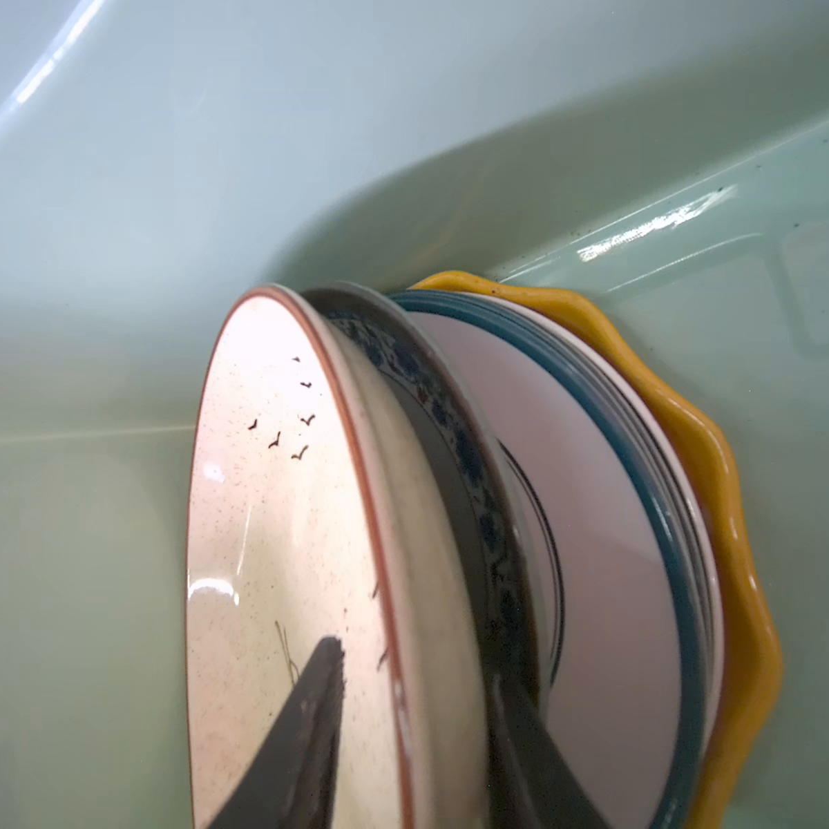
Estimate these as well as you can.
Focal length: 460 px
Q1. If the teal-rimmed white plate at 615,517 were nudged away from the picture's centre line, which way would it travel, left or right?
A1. right

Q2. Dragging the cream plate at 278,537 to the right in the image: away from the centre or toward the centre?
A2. toward the centre

